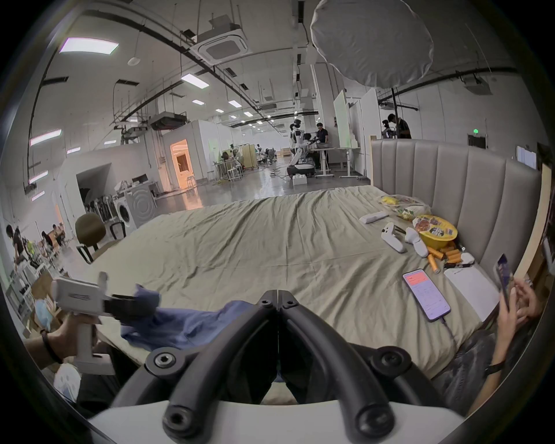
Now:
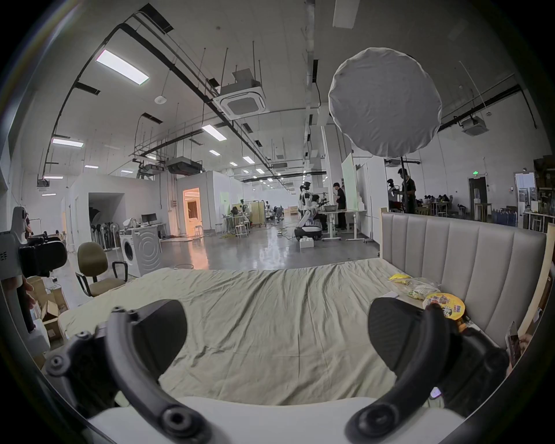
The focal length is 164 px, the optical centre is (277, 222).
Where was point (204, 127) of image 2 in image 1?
[183, 78]
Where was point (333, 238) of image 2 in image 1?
[326, 175]
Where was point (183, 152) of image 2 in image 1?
[165, 107]
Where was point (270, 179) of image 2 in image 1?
[259, 121]
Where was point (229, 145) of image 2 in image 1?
[212, 91]
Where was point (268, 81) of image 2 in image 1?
[249, 23]
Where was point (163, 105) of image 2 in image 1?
[137, 66]
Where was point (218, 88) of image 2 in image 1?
[194, 38]
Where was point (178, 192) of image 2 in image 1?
[166, 148]
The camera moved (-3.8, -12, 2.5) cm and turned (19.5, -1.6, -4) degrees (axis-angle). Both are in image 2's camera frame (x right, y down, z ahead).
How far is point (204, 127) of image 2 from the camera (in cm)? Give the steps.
In image 1: (183, 78)
Lens distortion: too large to triangulate
Depth ≈ 380.0 cm
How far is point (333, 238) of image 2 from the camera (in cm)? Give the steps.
In image 1: (326, 175)
Lens distortion: small
Without the rotation = (326, 175) rotated by (-19.5, 1.6, 4) degrees = (330, 235)
Shift in x = 330 − 333 = -3 px, too small to triangulate
Depth ≈ 390.9 cm
